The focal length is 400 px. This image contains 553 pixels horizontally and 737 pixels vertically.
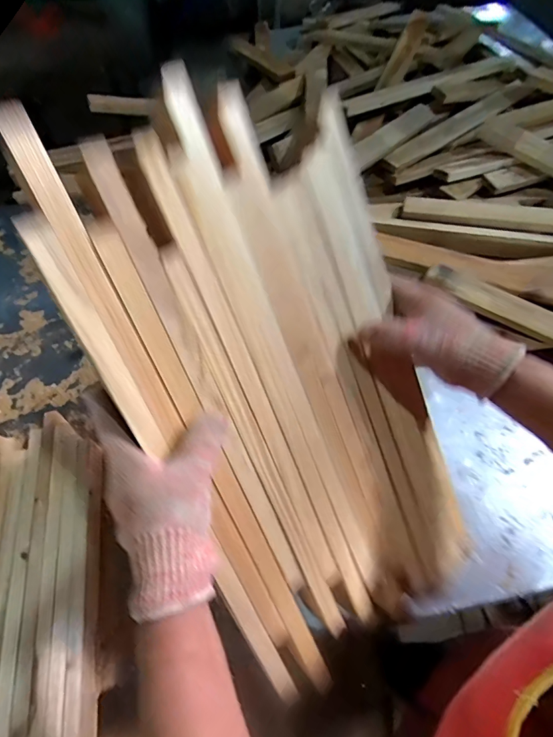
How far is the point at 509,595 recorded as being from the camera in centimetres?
53.1

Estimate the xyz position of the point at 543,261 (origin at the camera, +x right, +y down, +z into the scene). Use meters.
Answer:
(0.536, -0.214, 0.835)

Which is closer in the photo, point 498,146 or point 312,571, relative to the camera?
point 312,571

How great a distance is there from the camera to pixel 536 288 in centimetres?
74.4

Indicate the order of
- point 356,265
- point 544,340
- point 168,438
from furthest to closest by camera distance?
point 544,340 → point 356,265 → point 168,438

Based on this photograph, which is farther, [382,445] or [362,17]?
[362,17]

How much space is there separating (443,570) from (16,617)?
1.766 feet

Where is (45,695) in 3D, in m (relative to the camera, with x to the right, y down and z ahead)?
(-0.267, 0.377, 0.427)

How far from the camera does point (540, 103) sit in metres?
1.042

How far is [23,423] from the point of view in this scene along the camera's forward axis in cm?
66.7

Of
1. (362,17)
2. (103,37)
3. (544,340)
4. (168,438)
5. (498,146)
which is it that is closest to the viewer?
(168,438)

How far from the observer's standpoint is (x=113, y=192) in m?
0.272

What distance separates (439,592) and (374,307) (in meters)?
0.375

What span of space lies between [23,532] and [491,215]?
1.028 metres

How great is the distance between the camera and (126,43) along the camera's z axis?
186.6cm

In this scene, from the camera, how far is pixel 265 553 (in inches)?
14.63

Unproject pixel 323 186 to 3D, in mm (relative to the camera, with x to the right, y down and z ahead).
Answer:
(41, -162, 365)

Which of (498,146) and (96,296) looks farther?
(498,146)

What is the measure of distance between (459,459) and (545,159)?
76.4 centimetres

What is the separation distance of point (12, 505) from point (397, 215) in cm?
90.6

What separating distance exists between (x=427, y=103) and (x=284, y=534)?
44.62 inches

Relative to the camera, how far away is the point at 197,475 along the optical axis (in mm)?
284

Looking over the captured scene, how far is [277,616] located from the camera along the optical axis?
0.387 m
